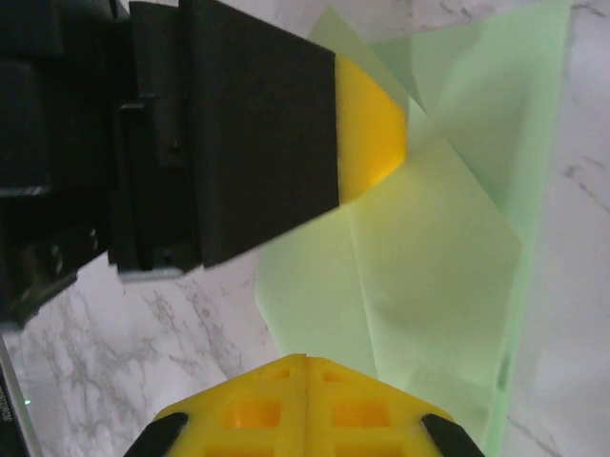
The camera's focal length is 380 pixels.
If I'm looking through this camera, how far away is the point at (185, 260)?
approximately 8.9 cm
If I'm looking through this camera, how far away is the paper at (438, 268)?
approximately 11.2 cm
If I'm looking through this camera, how far away is the point at (291, 334)?
approximately 14.7 cm
If I'm looking through this camera, how far away is the point at (255, 252)?
approximately 16.0 cm
If I'm looking through this camera, how far away is the point at (355, 333)?
approximately 12.9 cm
